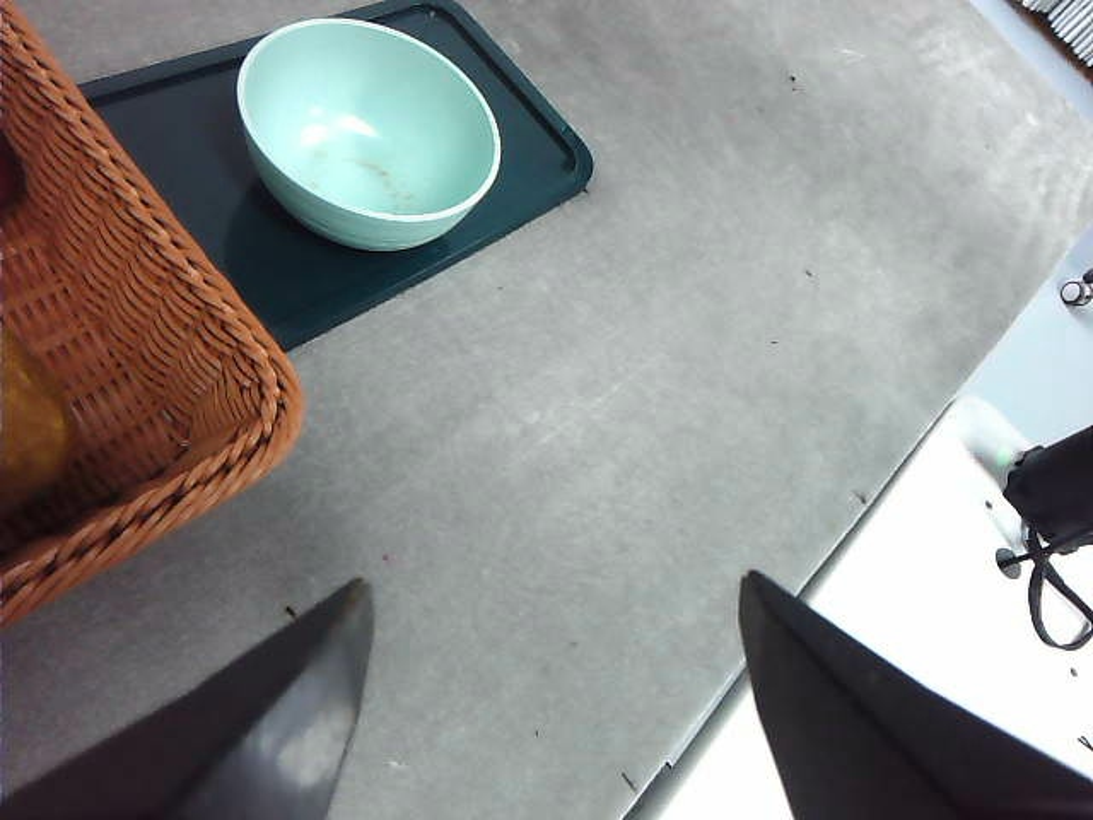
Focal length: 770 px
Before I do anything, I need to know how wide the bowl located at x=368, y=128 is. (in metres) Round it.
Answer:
0.12 m.
